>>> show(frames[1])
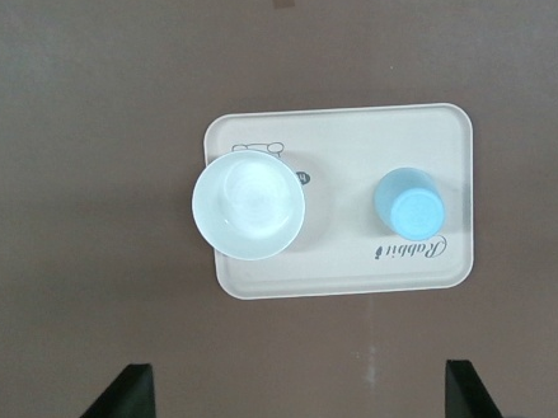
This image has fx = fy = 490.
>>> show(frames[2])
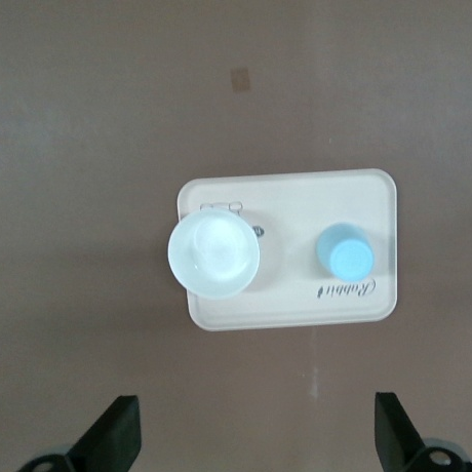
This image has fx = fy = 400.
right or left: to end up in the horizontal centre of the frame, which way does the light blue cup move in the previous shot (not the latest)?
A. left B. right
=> A
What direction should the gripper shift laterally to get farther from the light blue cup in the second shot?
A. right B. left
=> B
